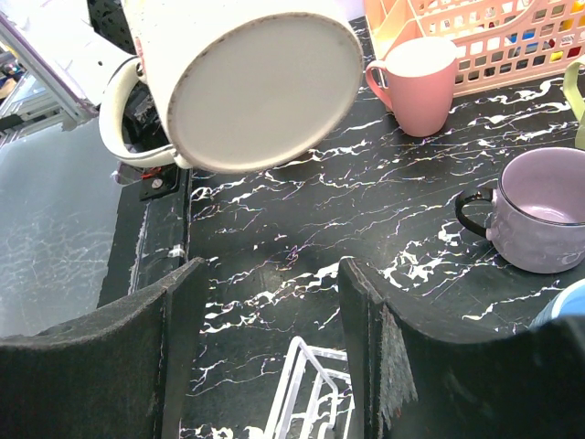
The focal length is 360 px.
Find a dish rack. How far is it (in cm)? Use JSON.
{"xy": [515, 41], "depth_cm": 47.7}
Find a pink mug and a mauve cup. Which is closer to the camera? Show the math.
Pink mug: pixel (419, 69), depth ≈ 42.0 cm
Mauve cup: pixel (537, 230), depth ≈ 29.1 cm
Compare the depths: 29.1 < 42.0
Answer: mauve cup
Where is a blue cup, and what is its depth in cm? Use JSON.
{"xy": [569, 302], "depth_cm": 24.9}
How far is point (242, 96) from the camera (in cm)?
15.9
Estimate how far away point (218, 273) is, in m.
0.453
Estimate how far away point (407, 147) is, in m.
0.489
